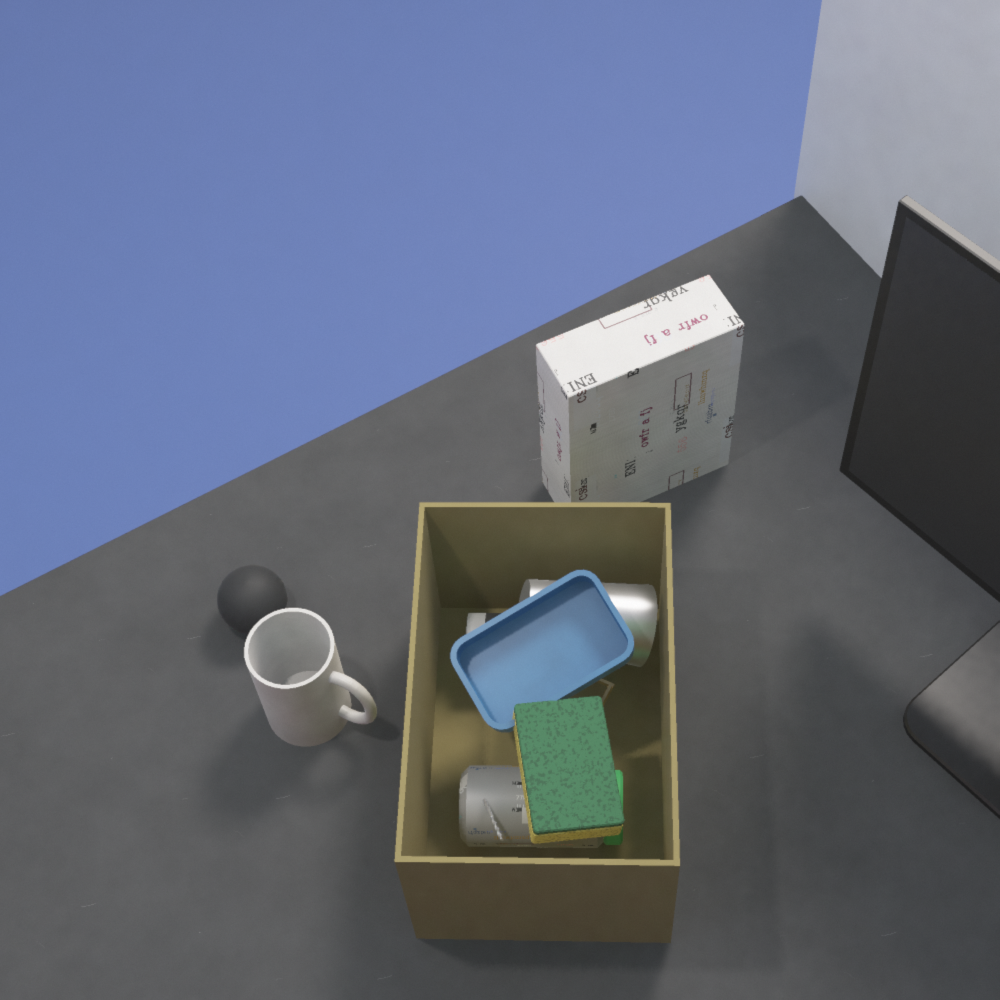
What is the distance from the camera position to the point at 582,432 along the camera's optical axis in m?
1.395

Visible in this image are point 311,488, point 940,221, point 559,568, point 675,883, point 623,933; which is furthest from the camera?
point 311,488

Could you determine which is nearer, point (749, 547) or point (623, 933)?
point (623, 933)

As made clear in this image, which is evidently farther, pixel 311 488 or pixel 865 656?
pixel 311 488

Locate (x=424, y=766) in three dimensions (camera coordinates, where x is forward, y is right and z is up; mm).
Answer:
(1342, -60, -213)

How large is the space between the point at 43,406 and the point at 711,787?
5.065ft

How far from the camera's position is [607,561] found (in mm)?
1402

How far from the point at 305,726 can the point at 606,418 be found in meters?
0.357

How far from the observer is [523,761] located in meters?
1.258

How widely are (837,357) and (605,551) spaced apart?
0.371 metres

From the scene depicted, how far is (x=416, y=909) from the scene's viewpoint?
4.148ft

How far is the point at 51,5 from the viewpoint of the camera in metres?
3.087

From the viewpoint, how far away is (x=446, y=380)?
63.68 inches

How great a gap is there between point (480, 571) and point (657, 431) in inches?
7.70

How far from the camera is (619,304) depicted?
165.8 cm

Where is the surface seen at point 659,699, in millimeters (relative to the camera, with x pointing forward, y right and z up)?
(1421, 135, -169)

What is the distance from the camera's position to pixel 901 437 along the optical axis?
1282 millimetres
